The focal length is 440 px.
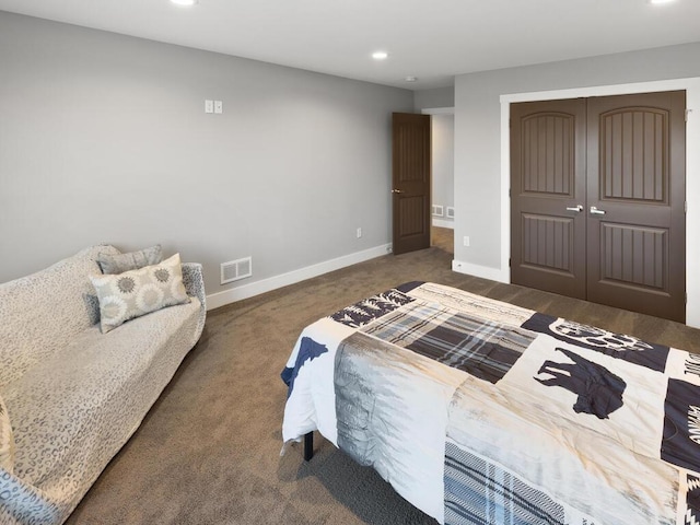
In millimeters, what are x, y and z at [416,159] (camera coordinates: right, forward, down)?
(979, 6453, -1529)

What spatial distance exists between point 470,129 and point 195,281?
3.56 m

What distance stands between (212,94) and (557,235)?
374 centimetres

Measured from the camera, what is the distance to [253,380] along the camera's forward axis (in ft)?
9.80

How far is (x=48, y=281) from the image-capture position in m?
2.70

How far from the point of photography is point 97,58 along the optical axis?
10.8ft

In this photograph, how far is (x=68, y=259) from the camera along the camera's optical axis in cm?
300

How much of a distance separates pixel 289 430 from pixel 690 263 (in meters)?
3.76

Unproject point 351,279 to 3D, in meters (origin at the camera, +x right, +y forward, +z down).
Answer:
(0.02, 5.29, 0.21)

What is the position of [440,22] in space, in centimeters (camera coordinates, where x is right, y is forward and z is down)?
(64, 311, -171)

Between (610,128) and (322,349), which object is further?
(610,128)

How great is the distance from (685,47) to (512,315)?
3.14 meters

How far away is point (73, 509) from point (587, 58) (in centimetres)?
509

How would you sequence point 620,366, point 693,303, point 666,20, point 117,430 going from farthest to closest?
point 693,303
point 666,20
point 117,430
point 620,366

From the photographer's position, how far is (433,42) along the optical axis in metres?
3.65

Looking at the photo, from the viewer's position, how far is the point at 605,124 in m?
4.09

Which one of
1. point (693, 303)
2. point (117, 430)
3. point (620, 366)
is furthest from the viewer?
point (693, 303)

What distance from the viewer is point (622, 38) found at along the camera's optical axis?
3514 mm

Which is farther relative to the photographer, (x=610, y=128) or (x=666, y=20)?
(x=610, y=128)

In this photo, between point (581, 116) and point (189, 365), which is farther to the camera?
point (581, 116)

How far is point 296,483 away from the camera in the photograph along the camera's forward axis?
2.03 metres

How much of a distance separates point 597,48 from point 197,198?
3833mm

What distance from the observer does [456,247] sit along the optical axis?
5477 millimetres
